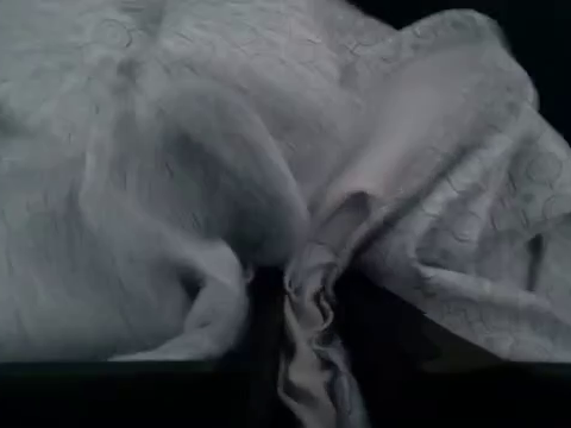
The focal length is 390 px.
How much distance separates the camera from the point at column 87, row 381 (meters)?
0.035 meters
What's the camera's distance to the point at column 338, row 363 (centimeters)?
8.7 centimeters
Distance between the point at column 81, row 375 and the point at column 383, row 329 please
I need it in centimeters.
5.3 centimeters
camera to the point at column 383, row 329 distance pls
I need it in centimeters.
7.2 centimeters
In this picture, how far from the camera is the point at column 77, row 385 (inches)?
1.4 inches
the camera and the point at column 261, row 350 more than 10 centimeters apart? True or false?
false
